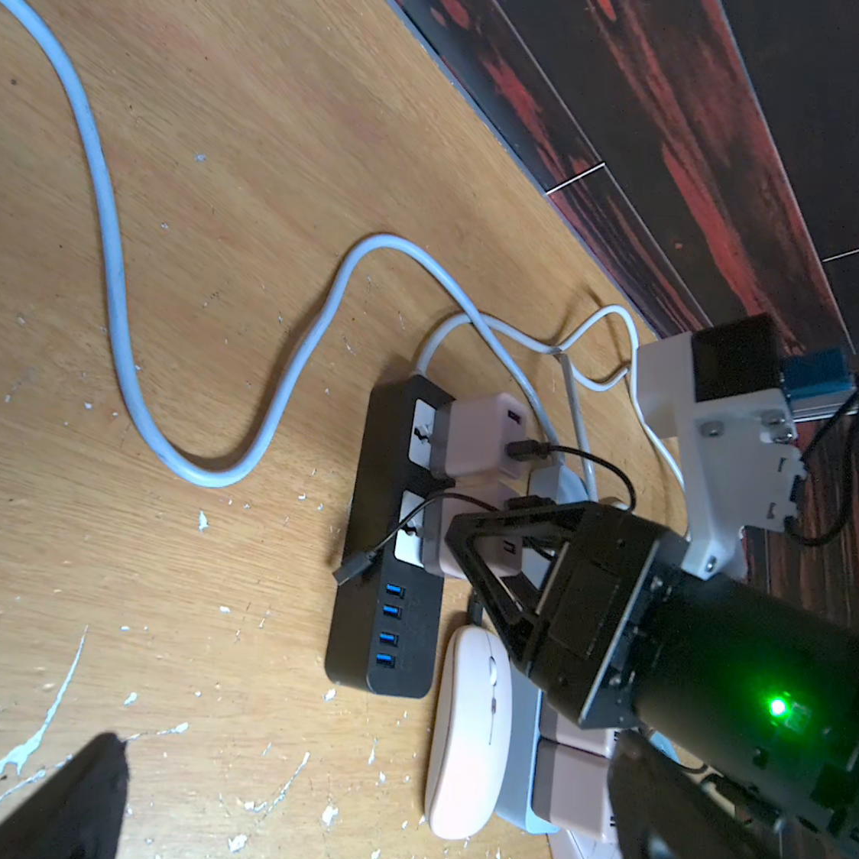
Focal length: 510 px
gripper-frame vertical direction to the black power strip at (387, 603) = Down
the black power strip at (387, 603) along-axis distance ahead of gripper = 14 centimeters
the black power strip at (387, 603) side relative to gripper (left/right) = Right
